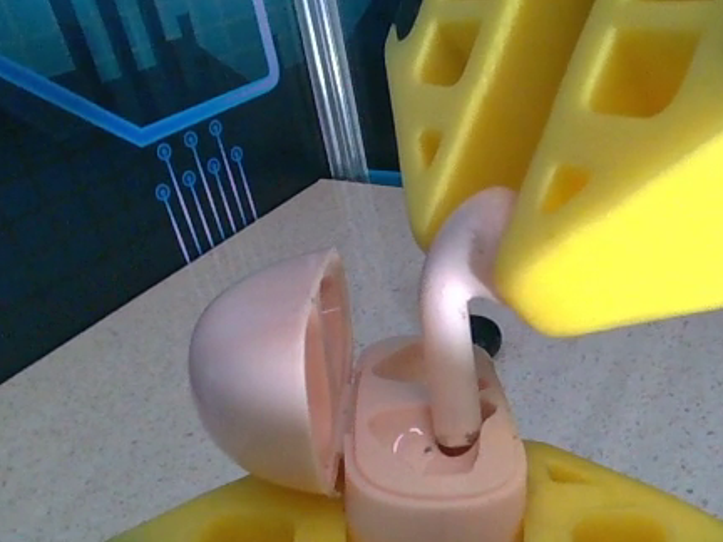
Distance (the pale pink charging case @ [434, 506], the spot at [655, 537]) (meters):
0.025
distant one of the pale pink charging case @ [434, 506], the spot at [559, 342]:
spot at [559, 342]
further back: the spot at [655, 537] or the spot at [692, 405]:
spot at [692, 405]
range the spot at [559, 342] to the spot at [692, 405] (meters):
0.111
